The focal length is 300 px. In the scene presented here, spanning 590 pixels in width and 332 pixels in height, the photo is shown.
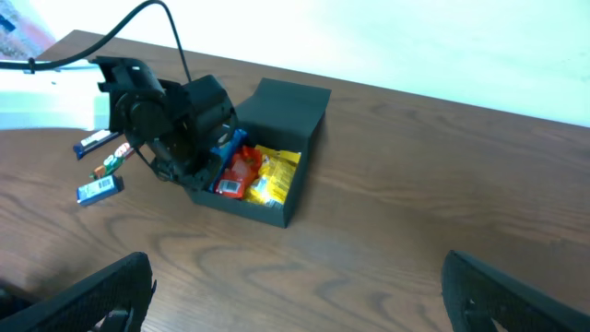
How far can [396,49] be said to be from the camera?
2.428ft

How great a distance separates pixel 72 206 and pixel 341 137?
0.610 meters

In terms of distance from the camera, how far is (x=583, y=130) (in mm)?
721

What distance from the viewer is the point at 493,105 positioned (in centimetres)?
77.1

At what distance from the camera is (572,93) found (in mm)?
691

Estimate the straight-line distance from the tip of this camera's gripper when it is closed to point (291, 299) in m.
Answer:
0.463

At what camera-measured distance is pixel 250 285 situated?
20.79 inches

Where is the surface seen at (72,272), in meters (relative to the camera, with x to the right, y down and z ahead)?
(-0.406, 0.200, 0.546)

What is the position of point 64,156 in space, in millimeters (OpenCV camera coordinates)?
(-539, -19, 703)

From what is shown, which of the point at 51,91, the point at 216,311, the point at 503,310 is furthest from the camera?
the point at 216,311

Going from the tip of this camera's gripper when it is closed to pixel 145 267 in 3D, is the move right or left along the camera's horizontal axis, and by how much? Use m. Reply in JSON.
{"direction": "left", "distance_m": 0.047}

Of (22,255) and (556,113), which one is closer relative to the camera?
(22,255)

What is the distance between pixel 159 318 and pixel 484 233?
613 millimetres

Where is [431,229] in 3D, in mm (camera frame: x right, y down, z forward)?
(274, 127, 583)

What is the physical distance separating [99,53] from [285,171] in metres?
0.775

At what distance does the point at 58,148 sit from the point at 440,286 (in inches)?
34.94

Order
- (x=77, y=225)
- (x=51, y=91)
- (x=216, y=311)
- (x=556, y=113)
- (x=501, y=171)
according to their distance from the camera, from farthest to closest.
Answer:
(x=556, y=113), (x=501, y=171), (x=77, y=225), (x=216, y=311), (x=51, y=91)

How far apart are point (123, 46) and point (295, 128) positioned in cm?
71.0

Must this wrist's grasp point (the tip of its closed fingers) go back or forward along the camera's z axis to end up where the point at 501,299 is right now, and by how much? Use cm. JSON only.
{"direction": "back", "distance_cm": 2.8}

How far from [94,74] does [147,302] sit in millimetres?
306

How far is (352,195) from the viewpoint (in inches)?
24.74

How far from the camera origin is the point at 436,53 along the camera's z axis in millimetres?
718

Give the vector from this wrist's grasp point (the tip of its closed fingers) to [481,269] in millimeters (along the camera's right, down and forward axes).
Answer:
(48, -8, -20)

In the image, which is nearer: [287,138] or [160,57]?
[287,138]

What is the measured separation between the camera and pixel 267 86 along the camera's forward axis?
799mm

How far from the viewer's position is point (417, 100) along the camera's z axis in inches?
31.08

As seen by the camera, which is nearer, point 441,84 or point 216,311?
point 216,311
